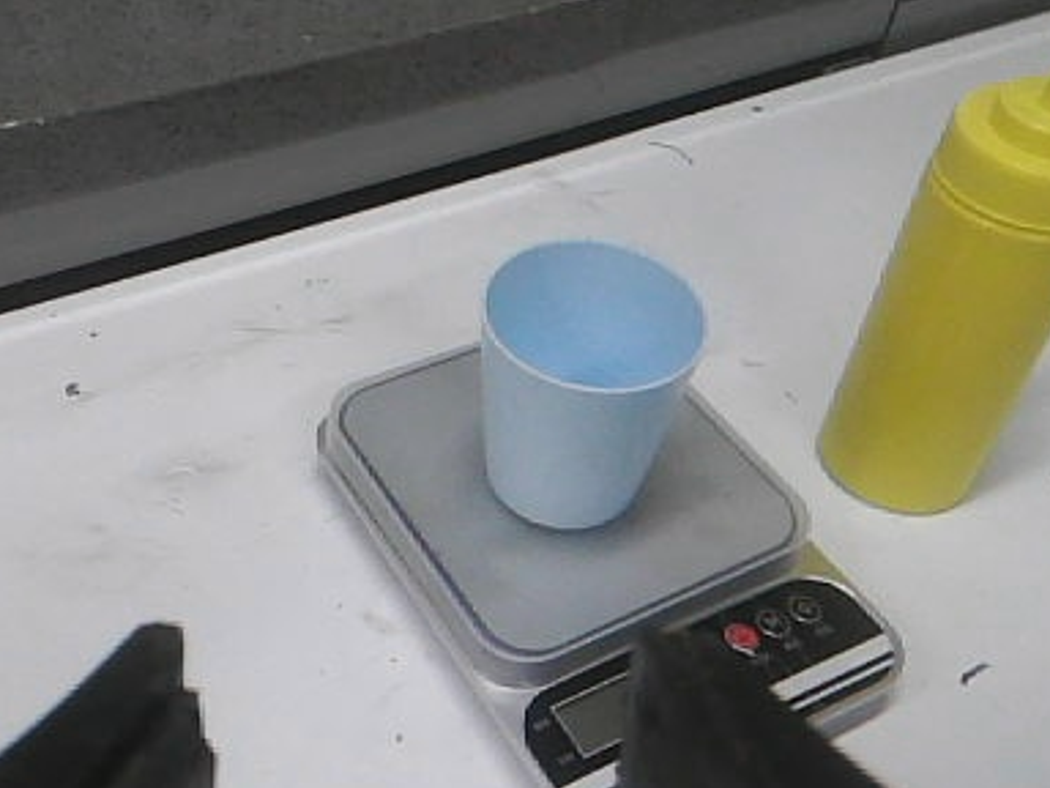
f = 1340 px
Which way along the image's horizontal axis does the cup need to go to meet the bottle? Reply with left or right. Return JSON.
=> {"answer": "right"}
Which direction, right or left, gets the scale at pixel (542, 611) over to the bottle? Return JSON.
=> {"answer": "right"}
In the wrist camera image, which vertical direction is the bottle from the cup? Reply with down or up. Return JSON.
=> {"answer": "up"}
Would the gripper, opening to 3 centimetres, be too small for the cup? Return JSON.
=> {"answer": true}
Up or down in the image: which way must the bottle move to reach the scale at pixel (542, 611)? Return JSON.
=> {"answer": "down"}
